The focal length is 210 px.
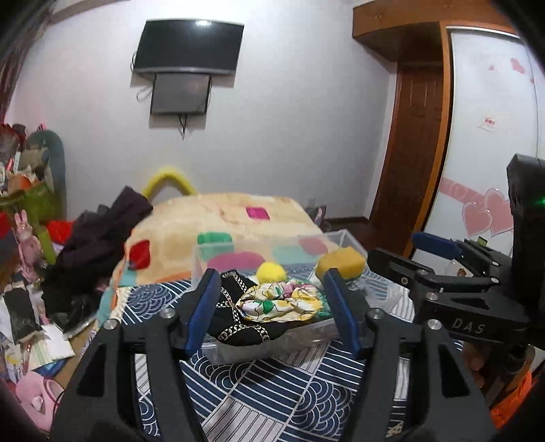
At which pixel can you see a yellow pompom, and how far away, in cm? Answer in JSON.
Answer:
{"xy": [271, 272], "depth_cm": 30.5}

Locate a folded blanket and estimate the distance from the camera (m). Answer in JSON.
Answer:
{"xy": [221, 220], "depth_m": 0.693}

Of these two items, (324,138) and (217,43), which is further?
(324,138)

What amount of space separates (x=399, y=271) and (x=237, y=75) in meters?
1.591

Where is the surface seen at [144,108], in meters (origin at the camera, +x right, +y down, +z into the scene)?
(-0.879, -0.764, 1.086)

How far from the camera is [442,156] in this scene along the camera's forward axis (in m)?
0.932

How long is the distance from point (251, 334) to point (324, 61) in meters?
1.987

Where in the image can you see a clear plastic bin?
(273, 343)

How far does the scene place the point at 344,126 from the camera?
177.0 centimetres

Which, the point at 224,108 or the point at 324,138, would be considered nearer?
the point at 224,108

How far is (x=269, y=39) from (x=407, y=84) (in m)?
1.523

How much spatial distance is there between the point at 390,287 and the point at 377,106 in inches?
89.02

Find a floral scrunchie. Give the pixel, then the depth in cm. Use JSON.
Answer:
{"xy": [283, 303], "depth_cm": 18.7}

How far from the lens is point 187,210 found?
0.699 meters

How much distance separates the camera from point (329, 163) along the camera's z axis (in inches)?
74.17

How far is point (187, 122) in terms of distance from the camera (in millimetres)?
1267

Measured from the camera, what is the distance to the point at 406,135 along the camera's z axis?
5.620 feet

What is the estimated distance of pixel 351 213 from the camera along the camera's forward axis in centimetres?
230.7

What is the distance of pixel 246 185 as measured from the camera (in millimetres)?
1660

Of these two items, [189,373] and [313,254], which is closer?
[189,373]

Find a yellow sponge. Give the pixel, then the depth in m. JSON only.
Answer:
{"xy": [341, 260], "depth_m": 0.262}

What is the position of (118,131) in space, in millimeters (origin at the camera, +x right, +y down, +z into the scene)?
(-1079, -618, 1064)
